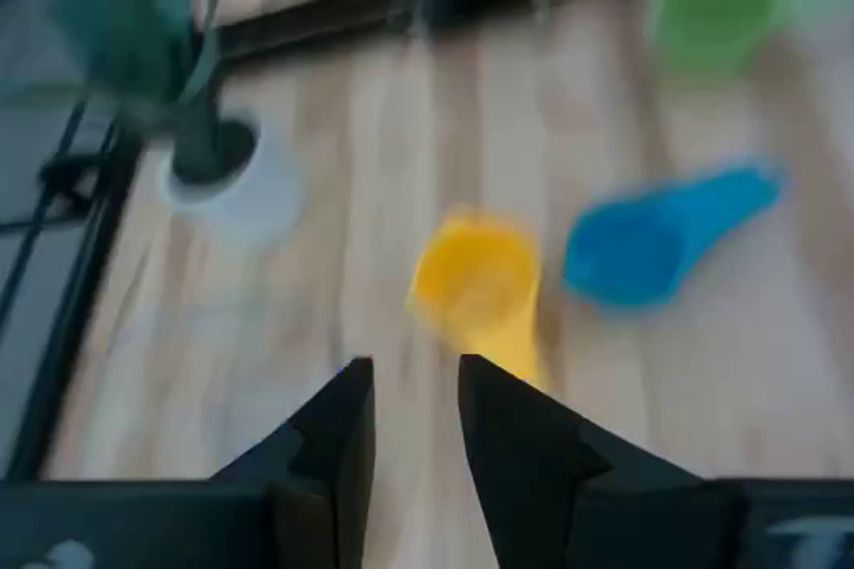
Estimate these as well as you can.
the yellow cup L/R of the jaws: Right.
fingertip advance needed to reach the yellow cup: 9.1 inches.
